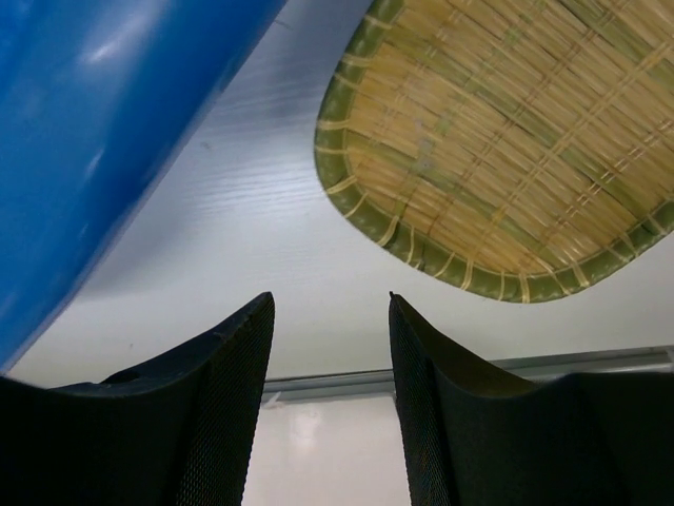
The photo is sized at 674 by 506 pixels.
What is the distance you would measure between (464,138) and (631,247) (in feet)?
0.316

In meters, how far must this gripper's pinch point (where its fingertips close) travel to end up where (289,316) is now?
0.147

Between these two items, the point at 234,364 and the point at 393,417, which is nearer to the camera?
the point at 234,364

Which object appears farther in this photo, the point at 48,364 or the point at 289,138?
the point at 48,364

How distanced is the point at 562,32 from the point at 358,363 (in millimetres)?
242

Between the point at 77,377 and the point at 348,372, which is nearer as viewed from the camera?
the point at 348,372

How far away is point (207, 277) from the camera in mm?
272

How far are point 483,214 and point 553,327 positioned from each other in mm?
118

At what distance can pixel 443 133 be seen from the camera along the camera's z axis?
0.639 feet

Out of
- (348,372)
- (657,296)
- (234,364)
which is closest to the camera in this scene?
(234,364)

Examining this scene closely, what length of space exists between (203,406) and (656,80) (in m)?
0.212

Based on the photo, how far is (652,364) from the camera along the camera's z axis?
0.290m

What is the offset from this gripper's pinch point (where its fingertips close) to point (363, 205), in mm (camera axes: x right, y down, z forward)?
(14, -40, 48)

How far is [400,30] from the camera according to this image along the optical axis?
0.156m

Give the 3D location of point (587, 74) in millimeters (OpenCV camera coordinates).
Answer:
(104, -76, 177)

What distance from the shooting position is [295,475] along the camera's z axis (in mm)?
415

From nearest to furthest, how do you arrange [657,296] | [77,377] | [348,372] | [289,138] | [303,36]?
1. [303,36]
2. [289,138]
3. [657,296]
4. [348,372]
5. [77,377]

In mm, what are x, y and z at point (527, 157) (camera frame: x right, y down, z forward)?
(89, -45, 202)

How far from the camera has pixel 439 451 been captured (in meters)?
0.067

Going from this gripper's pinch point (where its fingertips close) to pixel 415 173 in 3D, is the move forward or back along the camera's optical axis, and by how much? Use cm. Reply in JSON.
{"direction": "forward", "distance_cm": 5.3}

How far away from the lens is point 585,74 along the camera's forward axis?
0.581 ft

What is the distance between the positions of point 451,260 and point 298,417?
0.216 metres

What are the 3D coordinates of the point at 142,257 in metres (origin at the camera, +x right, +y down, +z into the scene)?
(-0.131, 0.005, 0.265)

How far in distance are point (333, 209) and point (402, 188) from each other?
0.047 m

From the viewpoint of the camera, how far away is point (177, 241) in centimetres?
25.6

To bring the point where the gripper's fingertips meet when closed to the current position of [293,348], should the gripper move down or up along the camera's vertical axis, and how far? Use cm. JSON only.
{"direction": "down", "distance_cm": 5.4}

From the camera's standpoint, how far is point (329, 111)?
16.7 cm
